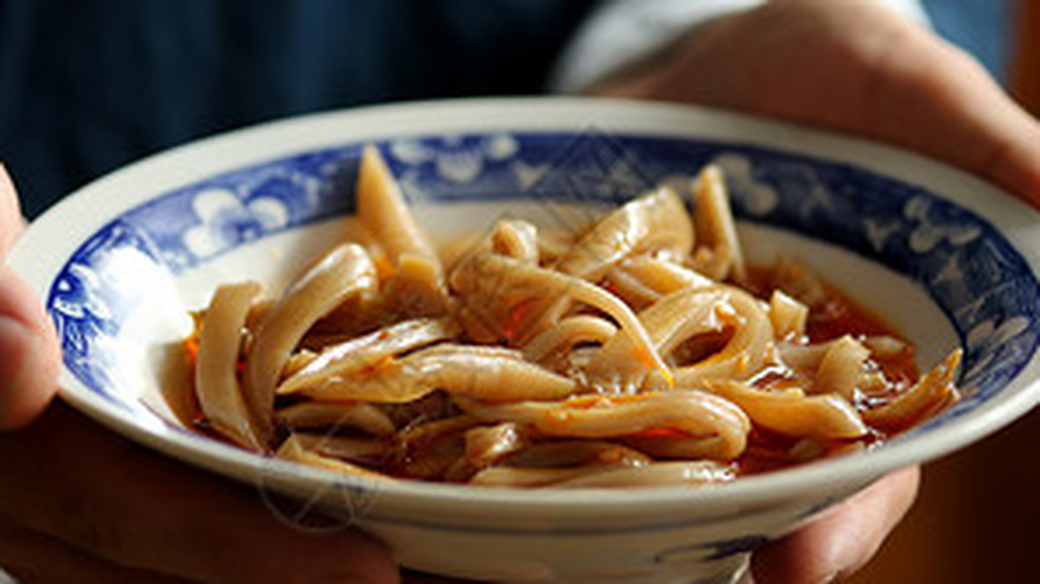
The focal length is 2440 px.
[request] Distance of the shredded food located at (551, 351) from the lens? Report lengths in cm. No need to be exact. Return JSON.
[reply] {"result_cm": 47}
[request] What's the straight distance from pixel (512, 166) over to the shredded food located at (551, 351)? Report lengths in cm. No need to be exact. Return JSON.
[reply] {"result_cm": 8}
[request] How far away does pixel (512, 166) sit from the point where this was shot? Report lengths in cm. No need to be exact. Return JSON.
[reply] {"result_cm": 53}
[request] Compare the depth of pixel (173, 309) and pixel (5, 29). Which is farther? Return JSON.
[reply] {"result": "pixel (5, 29)"}
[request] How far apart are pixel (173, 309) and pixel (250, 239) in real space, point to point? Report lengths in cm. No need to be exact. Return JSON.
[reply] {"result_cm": 3}
